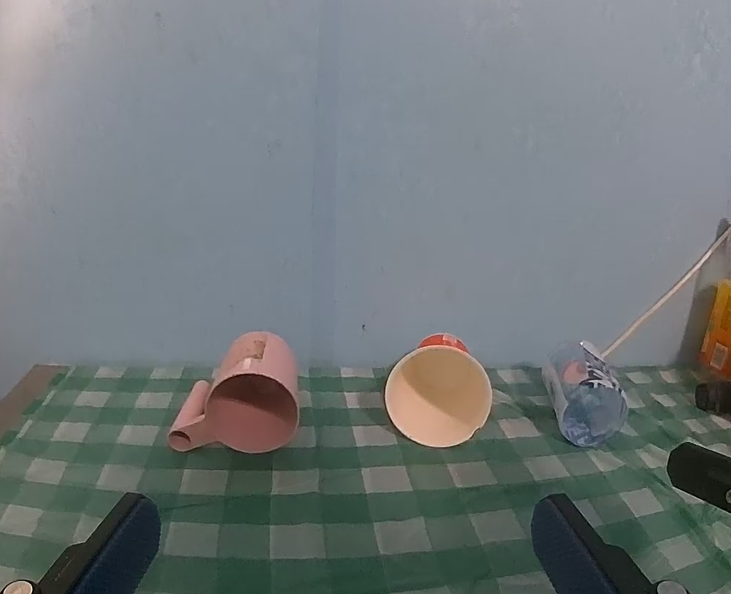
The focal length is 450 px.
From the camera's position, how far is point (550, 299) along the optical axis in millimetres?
503

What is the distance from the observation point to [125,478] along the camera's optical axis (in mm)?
288

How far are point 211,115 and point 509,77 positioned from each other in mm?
304

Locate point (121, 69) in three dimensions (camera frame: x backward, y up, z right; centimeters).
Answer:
(-37.2, 24.5, -24.3)

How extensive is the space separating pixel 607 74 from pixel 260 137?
0.39 meters

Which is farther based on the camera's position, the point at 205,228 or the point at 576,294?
the point at 576,294

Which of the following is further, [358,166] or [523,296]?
[523,296]

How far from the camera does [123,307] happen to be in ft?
1.47

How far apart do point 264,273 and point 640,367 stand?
0.51m

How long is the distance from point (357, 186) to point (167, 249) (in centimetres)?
20.6

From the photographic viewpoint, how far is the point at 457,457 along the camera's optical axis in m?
0.35

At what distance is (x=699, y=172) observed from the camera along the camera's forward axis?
0.47m

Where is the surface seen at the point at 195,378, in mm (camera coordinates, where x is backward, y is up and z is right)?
(-450, -83, -182)

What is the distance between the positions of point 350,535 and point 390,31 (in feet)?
1.46

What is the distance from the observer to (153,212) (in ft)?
1.39

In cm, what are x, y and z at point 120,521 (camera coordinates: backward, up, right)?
(-8.1, -4.9, -5.5)

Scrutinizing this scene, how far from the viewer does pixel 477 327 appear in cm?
50.3

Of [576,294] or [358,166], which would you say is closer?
[358,166]

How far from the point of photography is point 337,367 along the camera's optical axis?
1.629 feet

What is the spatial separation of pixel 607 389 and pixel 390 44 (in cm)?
38.0

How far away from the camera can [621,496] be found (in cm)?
30.3
